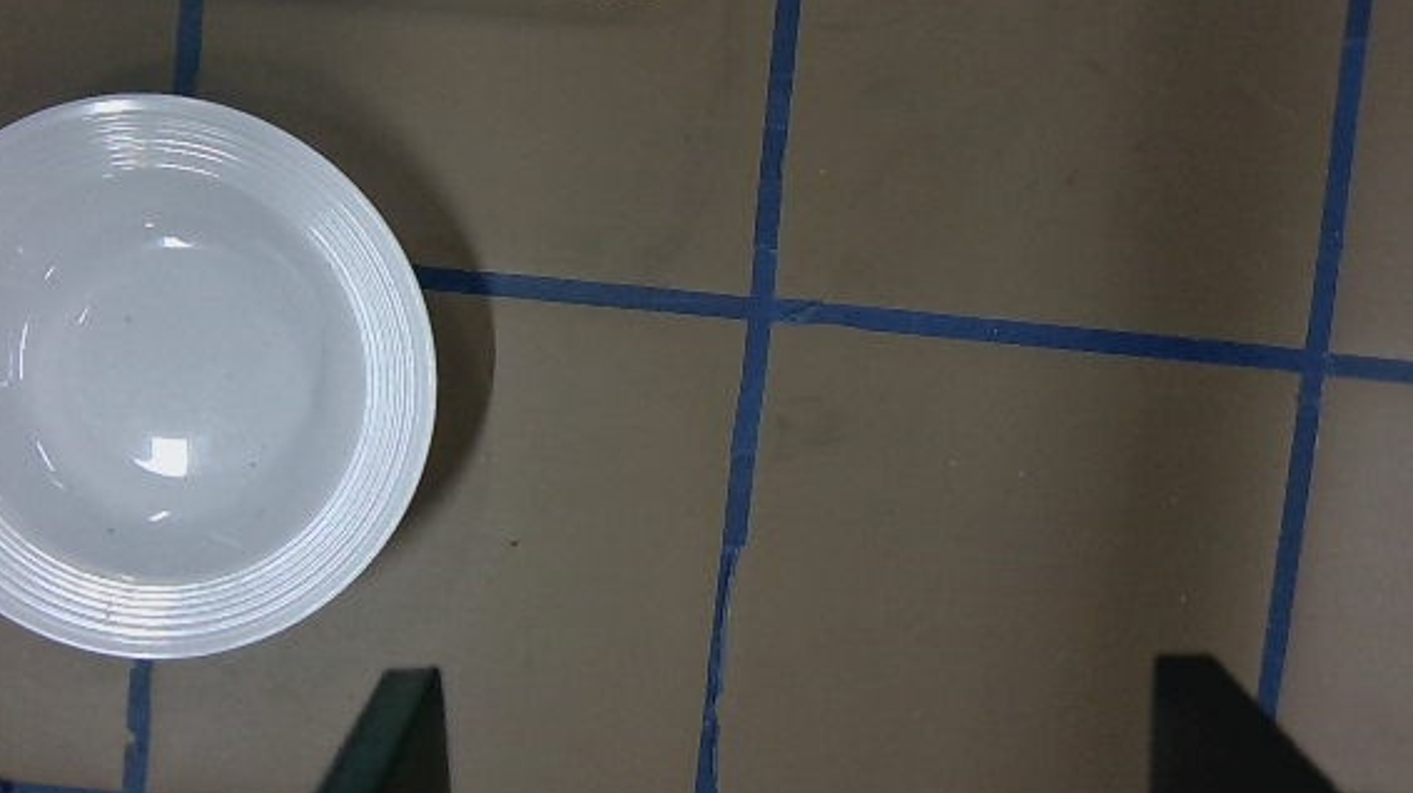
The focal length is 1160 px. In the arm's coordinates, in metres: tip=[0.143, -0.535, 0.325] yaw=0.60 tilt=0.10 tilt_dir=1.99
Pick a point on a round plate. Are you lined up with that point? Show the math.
Round plate: pixel (170, 345)
Where the gripper would land: (723, 397)
Offset right in the picture ≈ -0.231 m
Offset up in the picture ≈ 0.029 m
Picture right, in the arm's axes = (cos(yaw), sin(yaw)) = (cos(0.60), sin(0.60)) = (0.825, 0.565)
Picture up, in the arm's axes = (-sin(yaw), cos(yaw)) = (-0.565, 0.825)
Move = offset right · picture right + offset up · picture up = -0.231 · (0.825, 0.565) + 0.029 · (-0.565, 0.825) = (-0.207, -0.107) m
Target = tip + move = (0.143, -0.535) + (-0.207, -0.107) = (-0.064, -0.642) m
Length of the move = √((-0.207)² + (-0.107)²) = 0.233 m
Lined up (within 0.02 m)? 0.233 ≥ 0.02, so no
